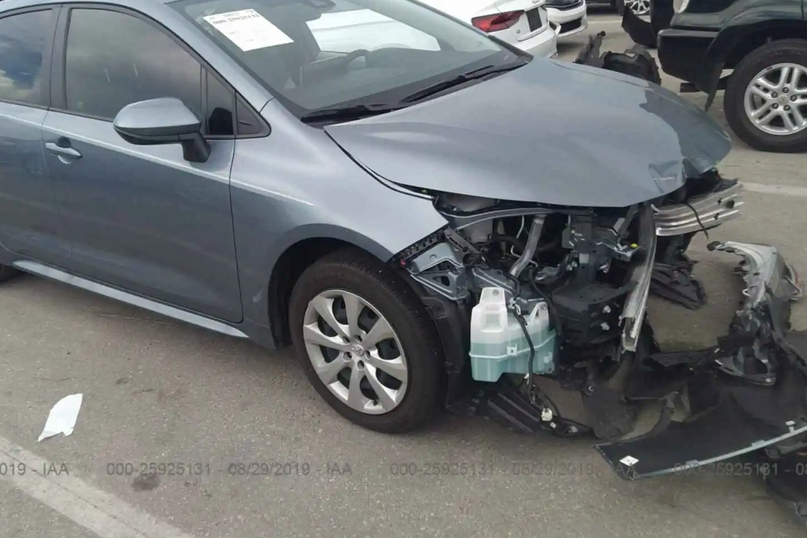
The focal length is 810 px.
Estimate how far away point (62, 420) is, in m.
3.570
